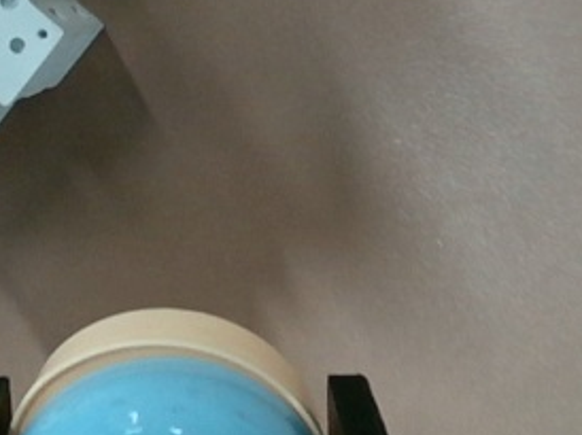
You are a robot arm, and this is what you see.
More than 500 mm between the camera and the surface at x=366, y=75? -> nope
depth from camera for the surface at x=474, y=113
Answer in mm. -> 197 mm
Depth reading at the surface at x=413, y=92, in mm? -> 196 mm
What's the camera depth reading for the surface at x=555, y=308, in mm? -> 210 mm
From the surface at x=555, y=308, how far is the surface at x=502, y=296, in mm? -> 13 mm
What's the distance to the surface at x=49, y=232 from the camera position, in mm? -> 206 mm
